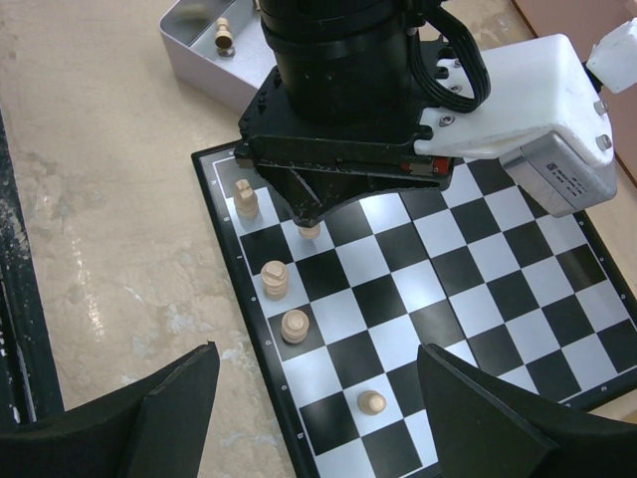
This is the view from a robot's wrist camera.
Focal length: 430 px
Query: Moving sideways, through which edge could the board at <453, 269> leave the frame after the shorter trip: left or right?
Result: Right
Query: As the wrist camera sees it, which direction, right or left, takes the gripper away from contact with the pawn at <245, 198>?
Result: Right
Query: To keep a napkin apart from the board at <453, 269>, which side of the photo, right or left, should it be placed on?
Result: Left
